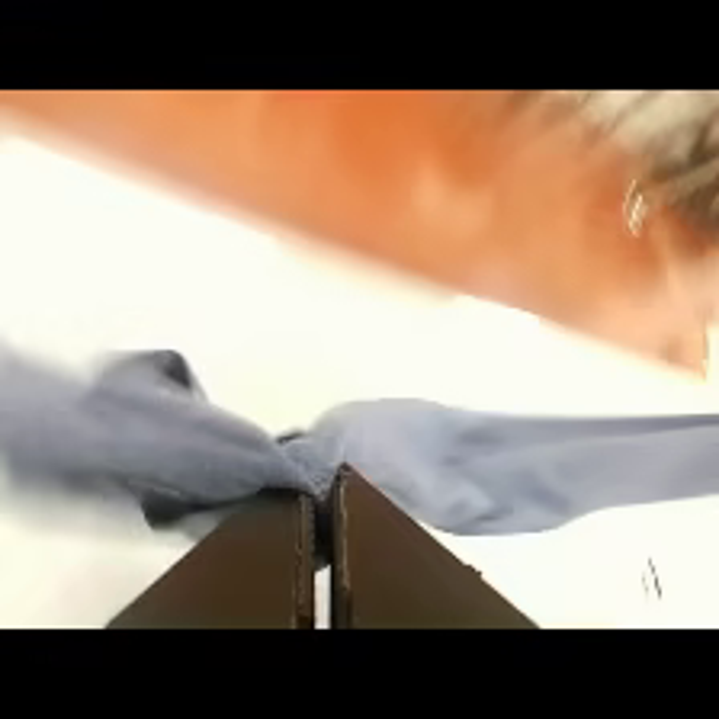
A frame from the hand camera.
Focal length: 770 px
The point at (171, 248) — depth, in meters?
0.623

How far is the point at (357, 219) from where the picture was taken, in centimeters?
74.9

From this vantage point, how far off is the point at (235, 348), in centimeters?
64.5

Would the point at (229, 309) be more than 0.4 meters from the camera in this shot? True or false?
true

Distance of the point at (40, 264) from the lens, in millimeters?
552

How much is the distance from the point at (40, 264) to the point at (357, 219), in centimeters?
31.3

